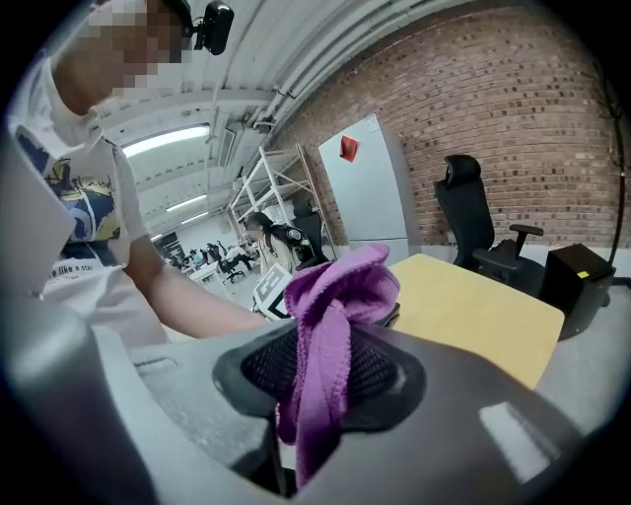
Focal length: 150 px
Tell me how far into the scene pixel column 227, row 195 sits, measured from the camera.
Approx. 179.3 inches.
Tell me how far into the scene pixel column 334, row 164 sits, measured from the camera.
Approx. 40.6 inches.
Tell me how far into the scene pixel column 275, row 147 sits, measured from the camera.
Approx. 91.3 inches.
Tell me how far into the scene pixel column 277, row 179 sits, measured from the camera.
Approx. 104.0 inches.
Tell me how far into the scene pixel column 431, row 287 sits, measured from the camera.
Approx. 15.8 inches.
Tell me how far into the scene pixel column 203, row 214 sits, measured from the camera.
Approx. 172.1 inches.
